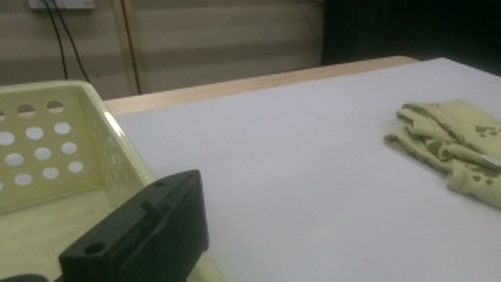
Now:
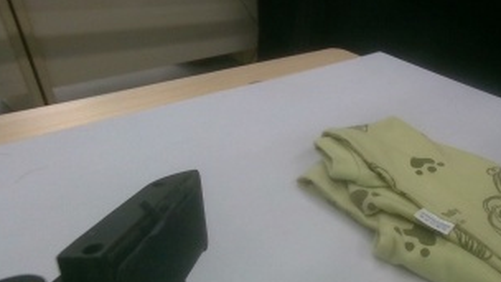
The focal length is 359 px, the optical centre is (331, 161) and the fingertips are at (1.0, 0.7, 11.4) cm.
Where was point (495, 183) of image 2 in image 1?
out of view
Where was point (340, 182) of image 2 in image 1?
[418, 139]
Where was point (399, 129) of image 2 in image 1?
[465, 108]
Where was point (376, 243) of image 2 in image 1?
[449, 178]
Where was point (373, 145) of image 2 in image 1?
[444, 115]
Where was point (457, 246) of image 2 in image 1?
out of view
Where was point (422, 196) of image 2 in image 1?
[486, 149]
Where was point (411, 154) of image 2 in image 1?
[475, 123]
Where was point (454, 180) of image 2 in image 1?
out of view
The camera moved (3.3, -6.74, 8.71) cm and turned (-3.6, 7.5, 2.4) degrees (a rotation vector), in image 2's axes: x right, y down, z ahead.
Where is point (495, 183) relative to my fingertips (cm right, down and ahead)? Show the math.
Same point in image 1: out of view, so can't triangulate
Depth by eye ≈ 30.1 cm
Right of the camera = (x − centre x) × depth ÷ focal length = (495 − 331) × 30.1 ÷ 359 = 13.8 cm
Down from the camera = (y − centre y) × depth ÷ focal length = (183 − 161) × 30.1 ÷ 359 = 1.8 cm
From the fingertips = (right, down, depth) − fingertips = (13.8, 1.8, 30.1) − (1.0, 0.7, 11.4) = (12.8, 1.1, 18.7) cm
Between the fingers? no
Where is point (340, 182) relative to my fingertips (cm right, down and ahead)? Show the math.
Same point in image 1: (418, 139)
Lens distortion: small
With the camera's turn undone = (418, 139) rotated by (3.6, -7.5, -2.4) degrees = (368, 114)
Shift in y = 114 − 182 = -68 px
Pixels from centre = 114 − 161 = -47 px
Depth = (focal length × move down − pixels from centre × move ahead) ÷ shift = (359 × (-6.74) − (-47) × 8.71) ÷ (-68) = (-2419.66 − (-409.37)) ÷ (-68) = -2010.29 ÷ (-68) = 29.6 cm
Right of the camera = (x − centre x) × depth ÷ focal length = (340 − 331) × 29.6 ÷ 359 = 0.7 cm
Down from the camera = (y − centre y) × depth ÷ focal length = (182 − 161) × 29.6 ÷ 359 = 1.7 cm
From the fingertips = (right, down, depth) − fingertips = (0.7, 1.7, 29.6) − (1.0, 0.7, 11.4) = (-0.3, 1.0, 18.2) cm
Between the fingers? no
